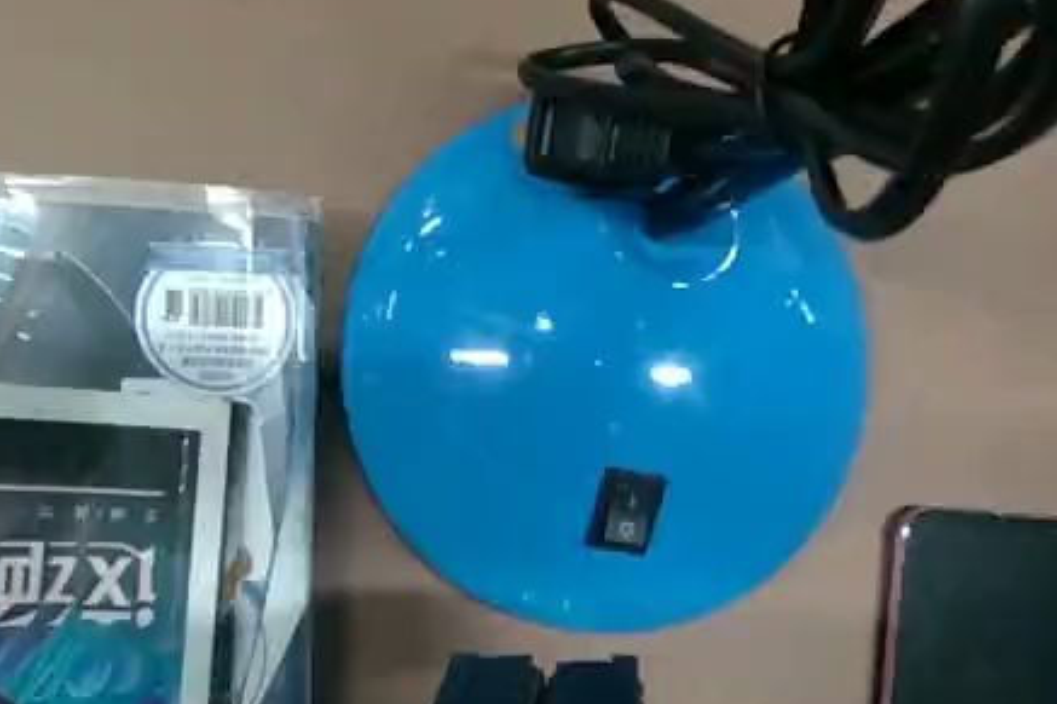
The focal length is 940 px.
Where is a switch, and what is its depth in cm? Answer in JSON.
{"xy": [630, 497], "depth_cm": 21.3}
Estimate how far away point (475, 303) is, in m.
0.23
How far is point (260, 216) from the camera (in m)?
0.22
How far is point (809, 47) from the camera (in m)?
0.14
